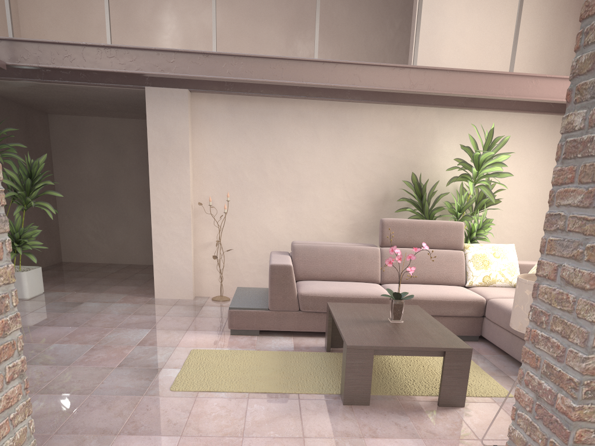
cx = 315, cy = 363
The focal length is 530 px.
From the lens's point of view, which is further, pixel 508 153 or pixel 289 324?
pixel 508 153

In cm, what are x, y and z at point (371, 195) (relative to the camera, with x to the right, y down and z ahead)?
(59, -178, 560)

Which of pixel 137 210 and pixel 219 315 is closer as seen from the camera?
pixel 219 315

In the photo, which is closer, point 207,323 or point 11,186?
point 207,323

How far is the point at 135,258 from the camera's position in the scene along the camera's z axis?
795 centimetres

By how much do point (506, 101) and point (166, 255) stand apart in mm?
3835

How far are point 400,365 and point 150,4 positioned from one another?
585cm

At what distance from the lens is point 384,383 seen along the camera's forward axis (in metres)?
3.32

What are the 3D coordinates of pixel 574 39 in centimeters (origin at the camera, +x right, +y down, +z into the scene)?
(264, -330, 536)

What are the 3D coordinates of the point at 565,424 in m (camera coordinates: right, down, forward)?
(0.78, 0.19, 1.65)

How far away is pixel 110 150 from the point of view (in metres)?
7.48

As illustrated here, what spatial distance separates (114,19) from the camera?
6.50m

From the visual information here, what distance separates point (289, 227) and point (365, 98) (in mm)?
1487

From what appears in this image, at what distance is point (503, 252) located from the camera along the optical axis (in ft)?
15.9

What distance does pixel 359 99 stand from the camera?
5.29 metres

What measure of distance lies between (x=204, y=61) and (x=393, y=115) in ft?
6.39

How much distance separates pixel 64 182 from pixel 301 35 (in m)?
3.88

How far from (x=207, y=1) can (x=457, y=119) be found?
11.8 ft

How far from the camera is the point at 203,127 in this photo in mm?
5282

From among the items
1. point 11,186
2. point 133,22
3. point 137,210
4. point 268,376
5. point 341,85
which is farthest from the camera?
point 137,210

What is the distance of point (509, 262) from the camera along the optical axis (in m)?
4.83

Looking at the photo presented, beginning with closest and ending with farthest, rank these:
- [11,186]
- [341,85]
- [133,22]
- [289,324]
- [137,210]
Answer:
1. [289,324]
2. [341,85]
3. [11,186]
4. [133,22]
5. [137,210]

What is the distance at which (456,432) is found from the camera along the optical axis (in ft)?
8.76
